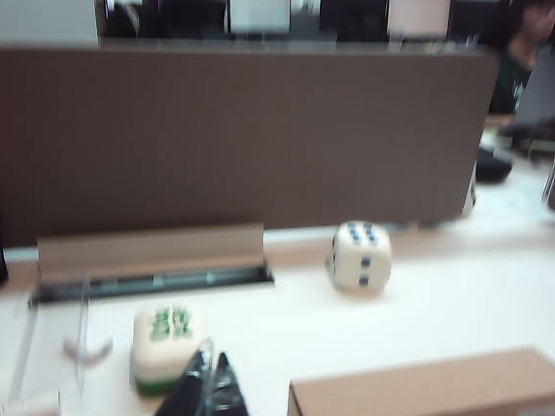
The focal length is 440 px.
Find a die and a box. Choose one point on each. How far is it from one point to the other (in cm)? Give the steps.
Die: pixel (359, 260), depth ≈ 67.3 cm
Box: pixel (502, 389), depth ≈ 44.3 cm
Offset in the image plane ≈ 12.8 cm
Depth offset = 67.3 - 44.3 = 23.0 cm
Total distance = √(offset in the image plane² + depth offset²) = √(12.8² + 23.0²) = 26.3 cm
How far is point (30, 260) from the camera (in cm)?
75.4
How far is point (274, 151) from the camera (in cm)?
74.8
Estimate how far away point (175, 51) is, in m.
0.648
